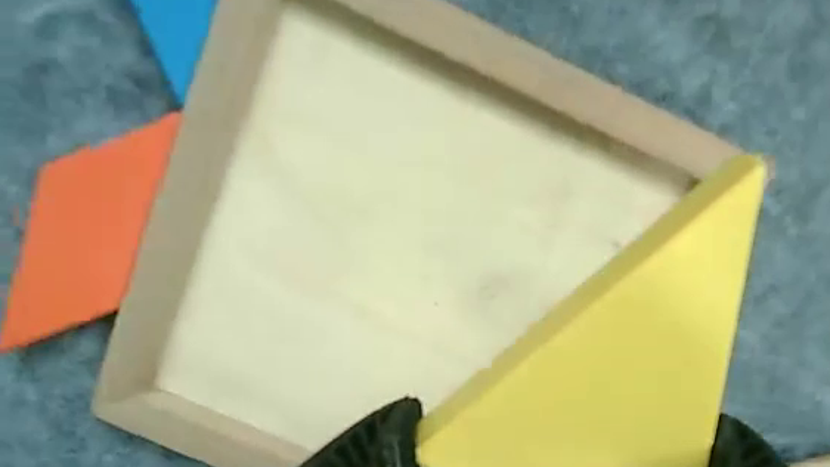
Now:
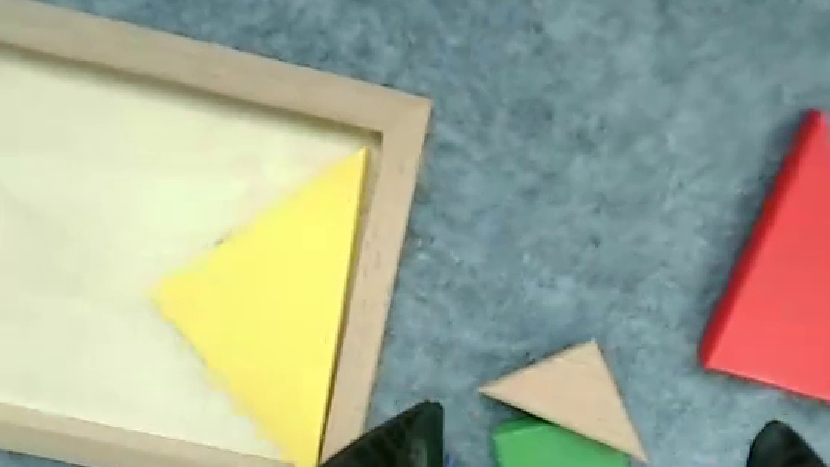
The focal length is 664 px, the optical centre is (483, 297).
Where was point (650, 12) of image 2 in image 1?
out of view
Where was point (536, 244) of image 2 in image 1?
[826, 334]
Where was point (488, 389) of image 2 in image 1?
out of view
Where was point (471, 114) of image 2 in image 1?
[797, 187]
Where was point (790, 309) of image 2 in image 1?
out of view
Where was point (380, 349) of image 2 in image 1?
hidden
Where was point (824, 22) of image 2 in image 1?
out of view
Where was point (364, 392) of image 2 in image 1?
hidden
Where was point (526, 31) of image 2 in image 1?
out of view
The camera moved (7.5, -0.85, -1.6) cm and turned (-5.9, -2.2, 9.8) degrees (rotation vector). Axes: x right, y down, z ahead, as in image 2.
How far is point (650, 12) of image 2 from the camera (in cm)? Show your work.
Match in image 1: out of view, so can't triangulate
Estimated depth ~ 15.6 cm
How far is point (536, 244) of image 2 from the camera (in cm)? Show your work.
Match in image 1: (826, 334)
Lens distortion: small
With the camera's turn undone = (826, 334) rotated by (5.9, 2.2, -9.8) degrees = (856, 203)
Parallax in x = 856 - 536 = 320 px
Pixels from centre = 856 - 483 = 373 px
Depth = (focal length * move right - pixels from centre * move ahead) / parallax = (664 * 7.5 - 373 * (-1.6)) / 320 = (4980 - (-596.8)) / 320 = 5576.8 / 320 = 17.4 cm
